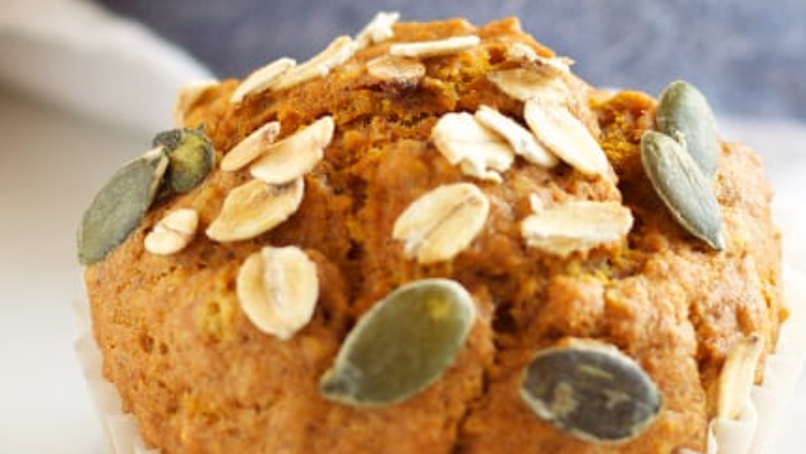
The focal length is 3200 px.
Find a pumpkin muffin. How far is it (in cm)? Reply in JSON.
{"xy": [441, 366], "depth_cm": 31.1}
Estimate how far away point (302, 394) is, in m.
0.315
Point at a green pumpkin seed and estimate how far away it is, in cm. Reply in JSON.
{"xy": [400, 344], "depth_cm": 31.2}
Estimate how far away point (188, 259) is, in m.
0.328
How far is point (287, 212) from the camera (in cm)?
32.3
